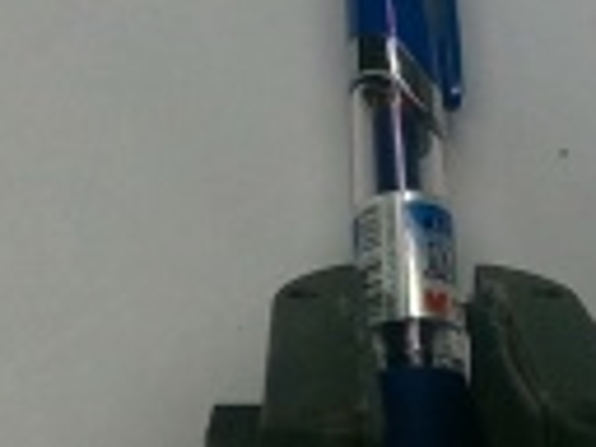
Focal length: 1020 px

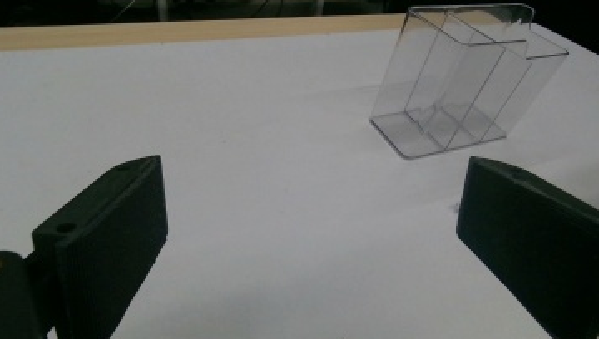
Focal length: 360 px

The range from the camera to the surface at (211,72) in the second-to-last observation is 13.8 cm.
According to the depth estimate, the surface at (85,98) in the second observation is 29.3 cm from the camera.
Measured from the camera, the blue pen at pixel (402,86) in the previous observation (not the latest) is 10.8 cm away.
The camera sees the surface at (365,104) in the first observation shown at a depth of 10.9 cm.
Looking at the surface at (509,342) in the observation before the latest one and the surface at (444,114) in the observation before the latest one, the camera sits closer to the surface at (509,342) in the observation before the latest one.
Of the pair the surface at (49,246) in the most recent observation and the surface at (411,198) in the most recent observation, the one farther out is the surface at (411,198) in the most recent observation.
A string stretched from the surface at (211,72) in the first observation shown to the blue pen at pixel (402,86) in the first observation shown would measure 3.8 cm.
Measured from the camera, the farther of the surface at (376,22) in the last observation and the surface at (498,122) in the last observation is the surface at (376,22) in the last observation.
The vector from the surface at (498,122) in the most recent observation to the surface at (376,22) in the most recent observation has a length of 30.2 cm.
